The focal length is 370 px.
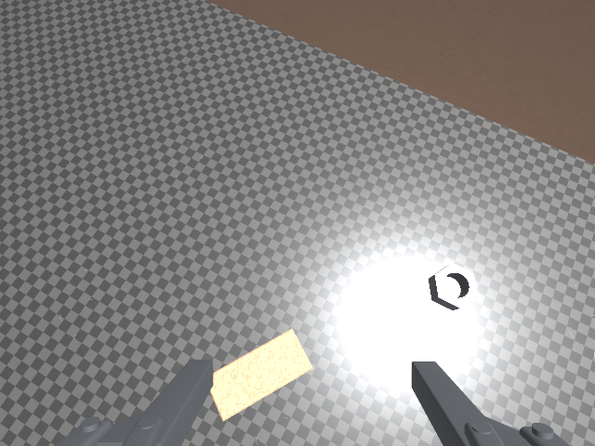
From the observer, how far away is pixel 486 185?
35.1cm

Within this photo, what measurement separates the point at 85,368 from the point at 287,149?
0.255 m

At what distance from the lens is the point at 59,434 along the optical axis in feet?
0.924

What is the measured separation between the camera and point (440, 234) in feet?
1.097

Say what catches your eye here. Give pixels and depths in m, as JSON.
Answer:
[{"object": "nut", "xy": [464, 284], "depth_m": 0.310}, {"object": "box", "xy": [258, 373], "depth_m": 0.226}]

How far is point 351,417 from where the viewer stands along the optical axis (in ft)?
0.936

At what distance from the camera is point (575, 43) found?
1572 mm

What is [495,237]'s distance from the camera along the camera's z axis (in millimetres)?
333

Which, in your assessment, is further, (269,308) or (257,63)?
(257,63)

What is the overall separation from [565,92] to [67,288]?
5.967 ft

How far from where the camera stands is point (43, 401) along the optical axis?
0.289 m

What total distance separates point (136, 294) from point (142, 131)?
161mm

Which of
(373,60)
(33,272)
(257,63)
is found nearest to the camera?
(33,272)

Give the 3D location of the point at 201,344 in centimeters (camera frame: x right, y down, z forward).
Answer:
(-7.8, 9.9, 30.3)

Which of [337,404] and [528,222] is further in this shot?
[528,222]

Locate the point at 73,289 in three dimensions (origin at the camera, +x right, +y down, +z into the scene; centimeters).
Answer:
(-19.1, 5.7, 31.8)

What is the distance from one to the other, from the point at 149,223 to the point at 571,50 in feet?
6.266

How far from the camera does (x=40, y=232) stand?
0.335m
